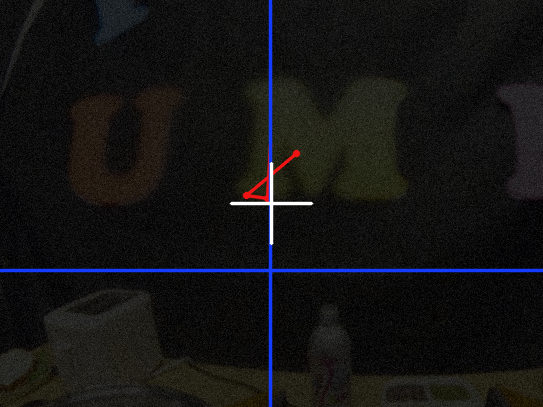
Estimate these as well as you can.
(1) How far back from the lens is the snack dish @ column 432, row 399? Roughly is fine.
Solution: Estimated at 50 centimeters.
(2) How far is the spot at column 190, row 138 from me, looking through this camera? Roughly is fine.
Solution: It's about 88 centimeters away.
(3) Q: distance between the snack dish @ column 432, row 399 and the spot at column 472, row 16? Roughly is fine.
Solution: Roughly 97 centimeters in a straight line.
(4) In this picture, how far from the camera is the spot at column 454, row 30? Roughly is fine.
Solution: It's 78 centimeters away.
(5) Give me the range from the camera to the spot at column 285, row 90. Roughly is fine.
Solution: That's 87 centimeters.
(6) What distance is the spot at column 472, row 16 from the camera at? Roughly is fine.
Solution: Around 77 centimeters.
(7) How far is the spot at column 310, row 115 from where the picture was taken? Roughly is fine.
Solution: I'd estimate 86 centimeters.
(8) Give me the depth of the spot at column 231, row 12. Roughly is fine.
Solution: 90 centimeters from the camera.
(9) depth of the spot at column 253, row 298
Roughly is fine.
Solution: Looks like 84 centimeters.
